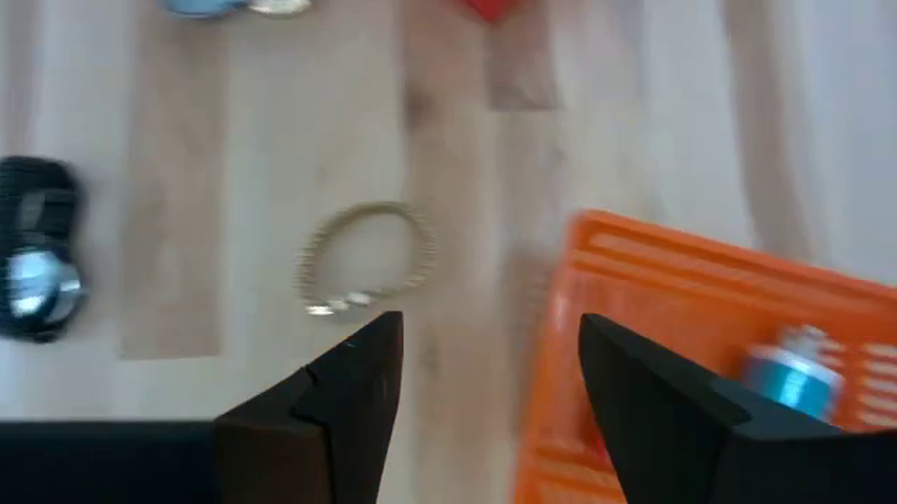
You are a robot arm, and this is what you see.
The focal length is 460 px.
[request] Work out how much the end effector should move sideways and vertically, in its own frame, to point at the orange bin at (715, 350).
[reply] Right by 0.118 meters, down by 0.065 meters
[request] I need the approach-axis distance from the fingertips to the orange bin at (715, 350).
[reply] Around 0.094 meters
